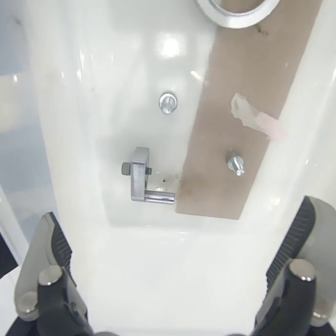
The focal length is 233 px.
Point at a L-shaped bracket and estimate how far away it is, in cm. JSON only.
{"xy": [143, 182], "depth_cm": 18.4}
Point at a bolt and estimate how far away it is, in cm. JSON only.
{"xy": [236, 163], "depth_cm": 18.4}
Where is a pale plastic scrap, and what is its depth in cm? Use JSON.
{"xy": [253, 116], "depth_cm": 16.9}
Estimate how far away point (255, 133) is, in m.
0.176
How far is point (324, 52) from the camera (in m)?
0.146
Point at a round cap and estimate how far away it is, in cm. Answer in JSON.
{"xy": [167, 101], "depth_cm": 16.1}
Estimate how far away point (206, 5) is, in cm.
12.7
